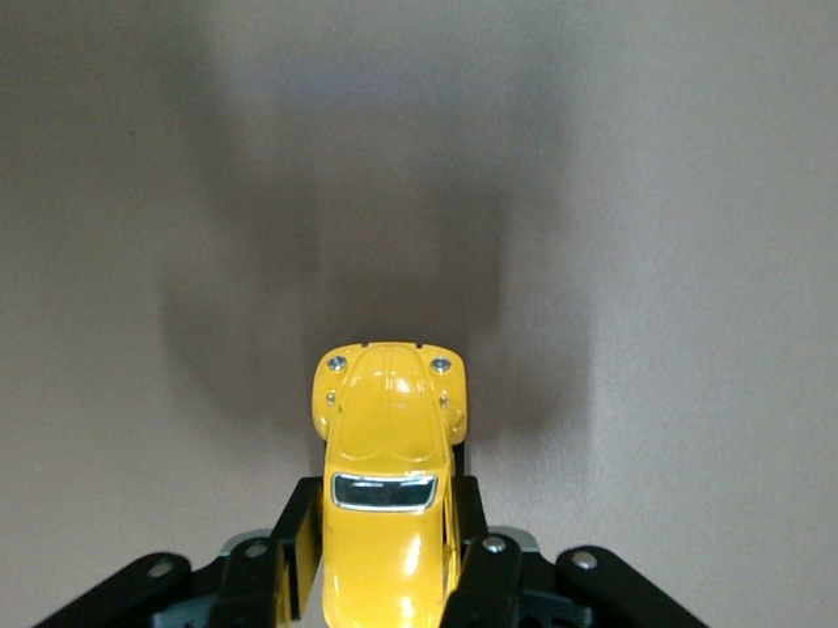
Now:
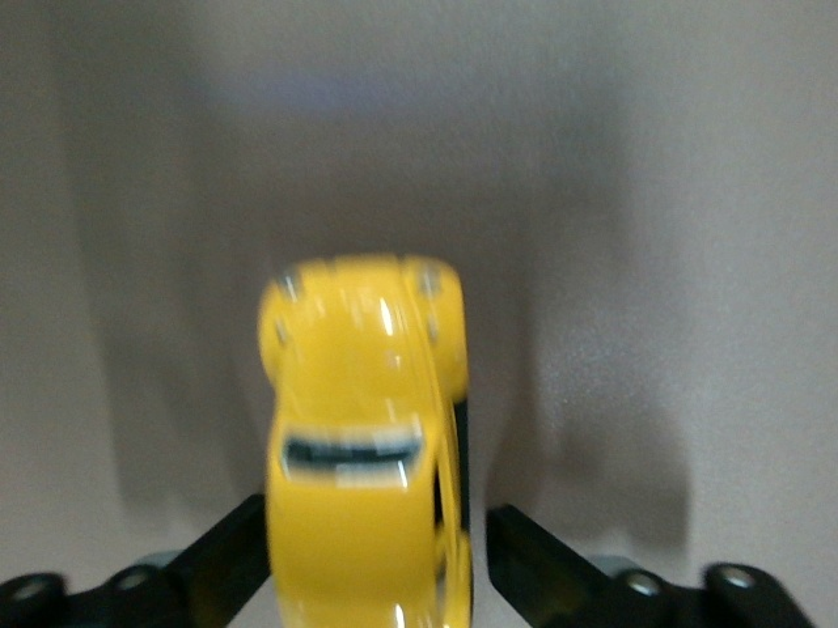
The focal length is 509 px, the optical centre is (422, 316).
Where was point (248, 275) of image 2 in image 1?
[305, 390]
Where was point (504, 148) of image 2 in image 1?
[510, 312]
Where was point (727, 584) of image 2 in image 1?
on the gripper
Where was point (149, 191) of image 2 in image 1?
[231, 321]
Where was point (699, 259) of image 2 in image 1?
[650, 403]
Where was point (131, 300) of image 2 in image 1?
[209, 401]
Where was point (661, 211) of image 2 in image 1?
[624, 366]
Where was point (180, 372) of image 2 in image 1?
[245, 459]
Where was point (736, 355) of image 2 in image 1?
[674, 473]
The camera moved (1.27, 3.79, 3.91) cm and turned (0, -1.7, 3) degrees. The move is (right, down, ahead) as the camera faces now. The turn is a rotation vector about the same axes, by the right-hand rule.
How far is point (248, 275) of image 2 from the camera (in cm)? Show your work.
Same point in image 1: (305, 390)
Lens distortion: small
With the camera's turn undone = (305, 390) rotated by (0, 1.7, -3) degrees = (325, 395)
Shift in y = 395 - 275 = 120 px
Pixels from centre = 395 - 316 = 79 px
Depth = (focal length × move down - pixels from centre × move ahead) / shift = (509 × 3.79 - 79 × 3.91) / 120 = (1929.11 - 308.89) / 120 = 1620.22 / 120 = 13.5 cm
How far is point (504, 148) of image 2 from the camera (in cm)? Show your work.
Same point in image 1: (510, 312)
Lens distortion: small
With the camera's turn undone = (510, 312) rotated by (0, 1.7, -3) degrees = (525, 307)
Shift in y = 307 - 148 = 159 px
Pixels from centre = 307 - 316 = -9 px
Depth = (focal length × move down - pixels from centre × move ahead) / shift = (509 × 3.79 - (-9) × 3.91) / 159 = (1929.11 - (-35.19)) / 159 = 1964.3 / 159 = 12.4 cm
